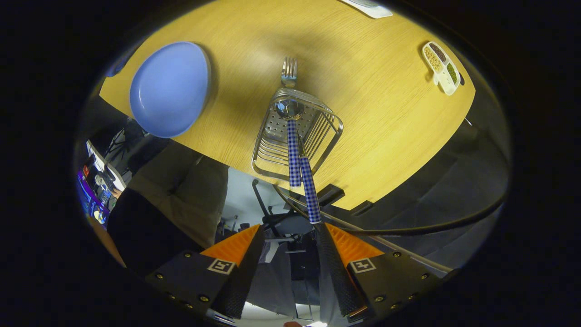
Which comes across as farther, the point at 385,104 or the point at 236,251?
the point at 385,104

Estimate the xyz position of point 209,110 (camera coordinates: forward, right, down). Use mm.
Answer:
(209, -146, -117)

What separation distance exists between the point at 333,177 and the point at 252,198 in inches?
53.77

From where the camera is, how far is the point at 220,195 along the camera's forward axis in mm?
498

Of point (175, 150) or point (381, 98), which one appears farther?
point (175, 150)

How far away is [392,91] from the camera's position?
0.599 ft

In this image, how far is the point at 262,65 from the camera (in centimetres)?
15.9

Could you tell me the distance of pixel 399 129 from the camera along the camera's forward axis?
24.1cm

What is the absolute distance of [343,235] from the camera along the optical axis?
0.116 m

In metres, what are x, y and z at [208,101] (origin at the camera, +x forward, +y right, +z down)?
(0.195, -0.145, -0.132)

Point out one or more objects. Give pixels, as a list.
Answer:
- silver wire cutlery holder (297, 134)
- blue-checked-handled steel fork (311, 190)
- emptied blue oval plate (169, 88)

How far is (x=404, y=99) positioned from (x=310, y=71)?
183 millimetres

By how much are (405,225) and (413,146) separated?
63.3 cm

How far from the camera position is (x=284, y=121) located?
0.228 metres

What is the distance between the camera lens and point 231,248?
0.088m

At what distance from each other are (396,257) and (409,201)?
32.46 inches

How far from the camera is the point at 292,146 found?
0.182 metres

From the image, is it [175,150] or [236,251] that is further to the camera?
[175,150]
